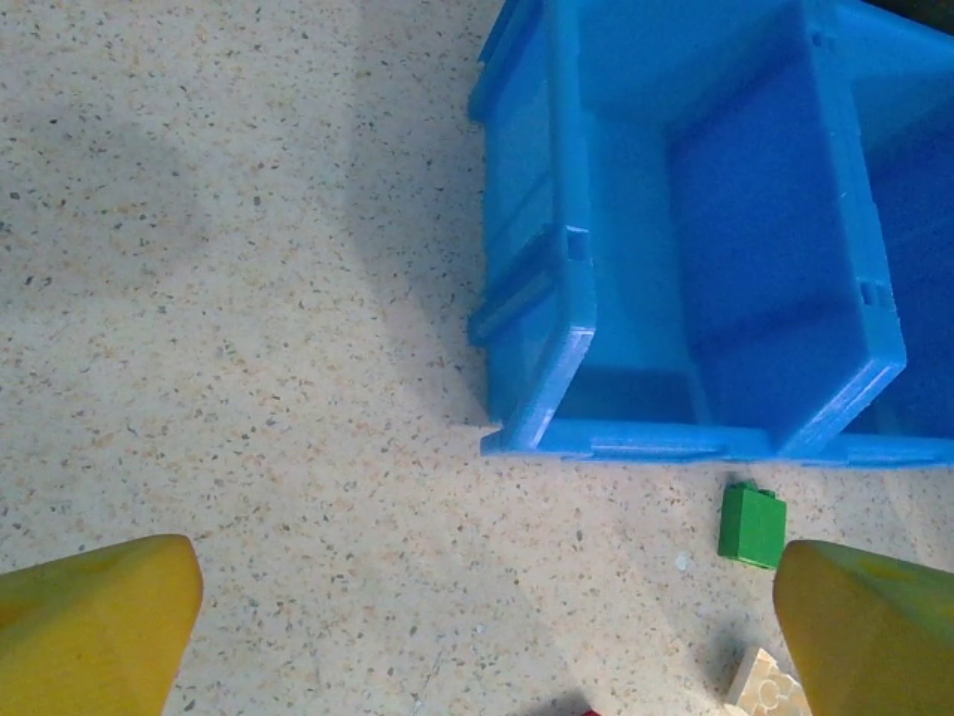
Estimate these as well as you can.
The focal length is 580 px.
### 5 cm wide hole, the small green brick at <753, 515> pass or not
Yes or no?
yes

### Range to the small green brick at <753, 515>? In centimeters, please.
32.0 cm

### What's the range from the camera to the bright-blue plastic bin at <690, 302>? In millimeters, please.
353 mm

